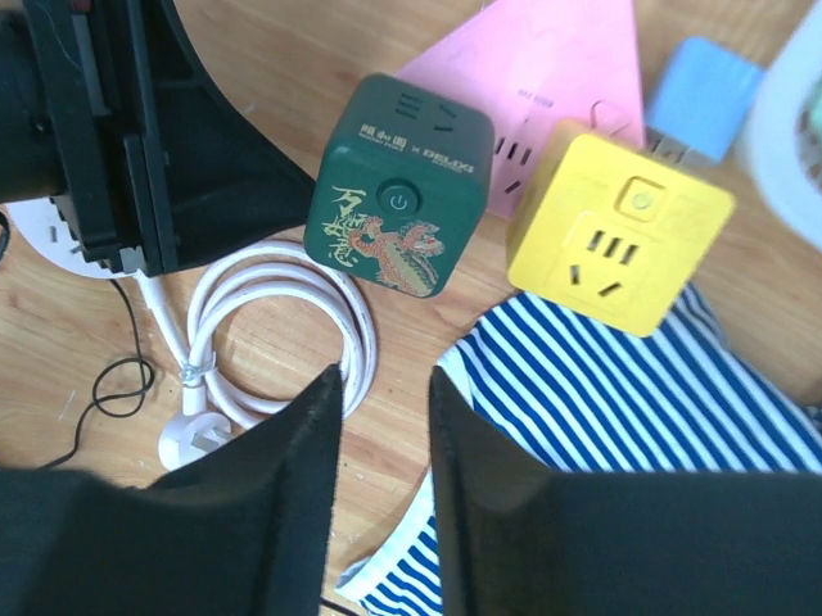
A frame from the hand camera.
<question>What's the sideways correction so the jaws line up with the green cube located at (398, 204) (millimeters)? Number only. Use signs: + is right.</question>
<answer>+3</answer>
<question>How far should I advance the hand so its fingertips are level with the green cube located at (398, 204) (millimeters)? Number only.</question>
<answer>63</answer>
